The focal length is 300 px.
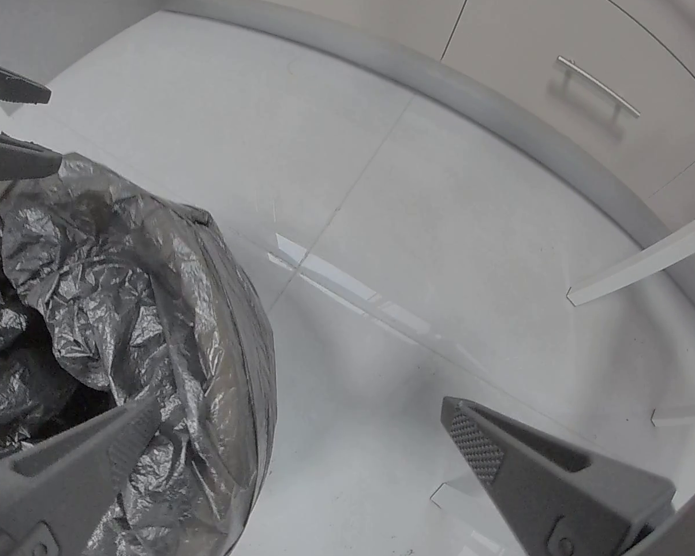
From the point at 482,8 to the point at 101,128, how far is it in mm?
671

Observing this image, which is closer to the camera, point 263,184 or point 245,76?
point 263,184

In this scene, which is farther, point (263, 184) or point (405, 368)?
point (263, 184)

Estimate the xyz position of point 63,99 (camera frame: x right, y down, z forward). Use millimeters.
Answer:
(-599, -381, 391)

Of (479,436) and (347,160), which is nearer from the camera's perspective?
(479,436)

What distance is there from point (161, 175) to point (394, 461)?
1.660 ft

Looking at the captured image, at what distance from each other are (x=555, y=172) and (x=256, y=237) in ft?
2.008

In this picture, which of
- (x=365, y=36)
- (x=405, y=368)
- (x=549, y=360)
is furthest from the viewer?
(x=365, y=36)

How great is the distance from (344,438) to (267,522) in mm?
130

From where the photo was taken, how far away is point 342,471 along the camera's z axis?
0.311 meters

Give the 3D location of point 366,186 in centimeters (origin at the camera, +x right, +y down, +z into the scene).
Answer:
(3.2, -13.9, 44.5)

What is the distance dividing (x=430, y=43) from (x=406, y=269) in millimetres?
377

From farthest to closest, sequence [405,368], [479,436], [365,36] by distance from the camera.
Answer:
[365,36]
[405,368]
[479,436]

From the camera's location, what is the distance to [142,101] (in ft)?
1.388

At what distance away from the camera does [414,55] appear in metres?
0.485

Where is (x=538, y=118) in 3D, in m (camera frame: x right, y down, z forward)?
(0.366, -0.284, 0.471)

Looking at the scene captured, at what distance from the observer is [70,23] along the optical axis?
35.3 centimetres

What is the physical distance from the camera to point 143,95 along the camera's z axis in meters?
0.429

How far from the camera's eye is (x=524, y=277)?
17.65 inches

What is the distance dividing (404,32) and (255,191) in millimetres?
373

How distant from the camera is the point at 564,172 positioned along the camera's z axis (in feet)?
1.773

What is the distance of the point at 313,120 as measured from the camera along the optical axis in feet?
1.554

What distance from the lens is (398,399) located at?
1.151ft
